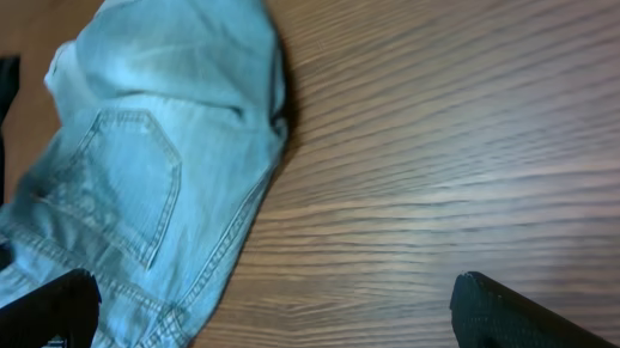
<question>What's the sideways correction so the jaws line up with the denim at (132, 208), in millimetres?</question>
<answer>143 millimetres left.</answer>
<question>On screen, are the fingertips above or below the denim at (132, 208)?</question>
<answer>Below.</answer>
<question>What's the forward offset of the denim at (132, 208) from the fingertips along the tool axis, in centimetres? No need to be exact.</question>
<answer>25 centimetres.</answer>
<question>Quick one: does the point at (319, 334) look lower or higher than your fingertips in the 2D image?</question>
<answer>Lower.</answer>
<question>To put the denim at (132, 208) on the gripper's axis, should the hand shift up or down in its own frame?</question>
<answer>Down.</answer>
